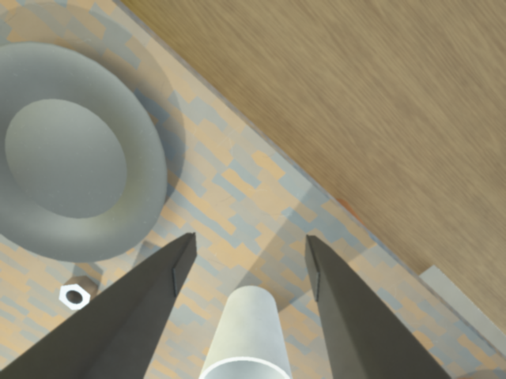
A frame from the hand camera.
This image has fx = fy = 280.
Tell me whether the nut is left or right of the end effector.
1) left 2) right
=> 1
Relative to the gripper's current aim, how far over and up or down is the cup?
1) left: 0.4 cm / up: 10.8 cm 2) left: 0.4 cm / down: 10.8 cm
=> 2
depth from camera for the nut
1) 23.0 cm 2) 63.8 cm 3) 45.4 cm 4) 32.3 cm
=> 4
which way to nudge the arm for the plate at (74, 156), left or right
1) right 2) left
=> 2
From the tips of the fingers, how far forward along the approach axis is the cup?
1) 6.7 cm 2) 1.8 cm 3) 3.4 cm
=> 3
In which direction and by how much should the end effector translate sideways to align with the surface at (67, 126)?
1) right: 18.0 cm 2) left: 18.0 cm
=> 2
Work out how much the end effector should move sideways and vertically to point at the surface at (213, 313).
1) left: 5.3 cm / down: 15.7 cm 2) right: 5.3 cm / up: 15.7 cm 3) left: 5.3 cm / up: 15.7 cm 4) right: 5.3 cm / down: 15.7 cm
=> 1
